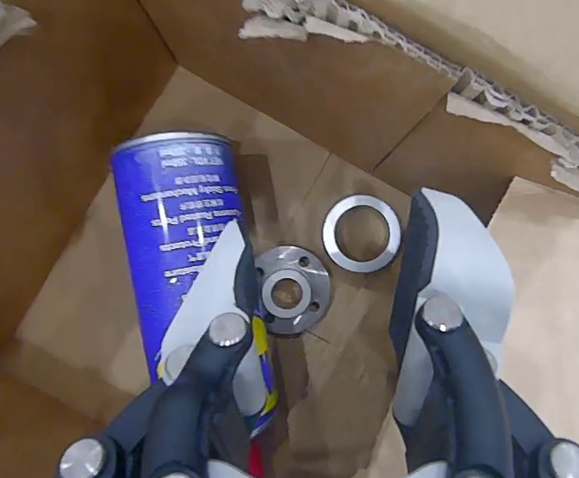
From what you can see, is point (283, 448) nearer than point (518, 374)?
No

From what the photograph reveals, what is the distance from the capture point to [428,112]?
0.150 meters

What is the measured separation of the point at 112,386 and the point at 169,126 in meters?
0.167

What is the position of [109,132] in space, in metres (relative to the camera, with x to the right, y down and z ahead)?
(-0.105, -0.059, 0.256)

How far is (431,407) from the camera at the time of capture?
0.273 feet

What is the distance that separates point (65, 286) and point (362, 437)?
0.213 m

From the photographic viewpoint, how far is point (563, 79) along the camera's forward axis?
111 mm

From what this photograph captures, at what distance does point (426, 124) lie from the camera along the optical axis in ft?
0.527

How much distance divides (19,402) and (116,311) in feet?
0.224

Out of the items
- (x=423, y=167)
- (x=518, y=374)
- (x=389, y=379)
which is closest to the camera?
(x=518, y=374)

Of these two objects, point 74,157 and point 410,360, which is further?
point 74,157

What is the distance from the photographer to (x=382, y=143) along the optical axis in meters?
0.211

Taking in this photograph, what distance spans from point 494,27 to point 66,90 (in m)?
0.185

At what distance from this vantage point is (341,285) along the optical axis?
28.3 centimetres

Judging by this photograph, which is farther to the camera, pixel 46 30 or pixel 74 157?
pixel 74 157

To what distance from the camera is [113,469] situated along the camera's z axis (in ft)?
0.249

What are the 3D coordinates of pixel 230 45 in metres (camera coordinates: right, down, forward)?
(-0.029, -0.089, 0.198)

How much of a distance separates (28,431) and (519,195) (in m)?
0.274

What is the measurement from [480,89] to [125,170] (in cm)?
17.2

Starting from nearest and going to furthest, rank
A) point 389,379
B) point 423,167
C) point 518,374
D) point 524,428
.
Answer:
point 524,428
point 518,374
point 423,167
point 389,379

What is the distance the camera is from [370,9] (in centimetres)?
11.9

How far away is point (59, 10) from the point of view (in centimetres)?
16.8

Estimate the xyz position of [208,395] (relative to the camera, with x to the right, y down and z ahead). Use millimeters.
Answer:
(-14, 29, 80)
